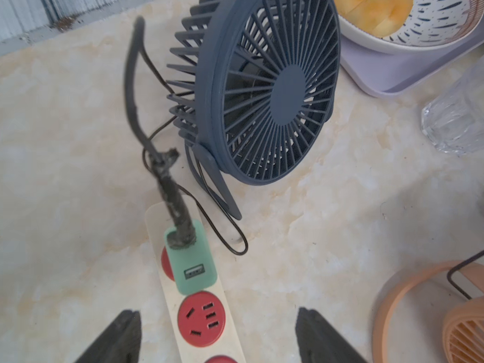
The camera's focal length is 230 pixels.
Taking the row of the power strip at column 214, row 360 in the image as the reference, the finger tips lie above it.
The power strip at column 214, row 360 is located 4.7 inches from the end effector's fingertips.
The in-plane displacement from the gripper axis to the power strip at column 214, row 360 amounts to 0.1 inches right and 4.4 inches down.
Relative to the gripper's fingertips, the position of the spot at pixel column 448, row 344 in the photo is lower.
